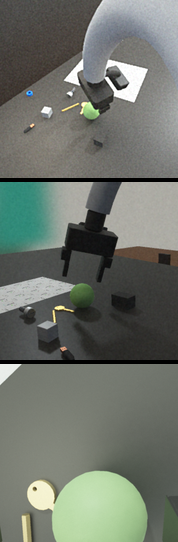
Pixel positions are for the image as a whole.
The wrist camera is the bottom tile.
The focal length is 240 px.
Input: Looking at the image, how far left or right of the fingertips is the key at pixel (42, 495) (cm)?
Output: 3.7 cm left
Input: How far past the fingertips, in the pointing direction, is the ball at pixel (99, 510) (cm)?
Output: ~1.3 cm
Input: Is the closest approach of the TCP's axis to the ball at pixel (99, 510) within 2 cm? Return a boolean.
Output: true
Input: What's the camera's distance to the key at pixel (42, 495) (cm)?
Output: ~18.0 cm
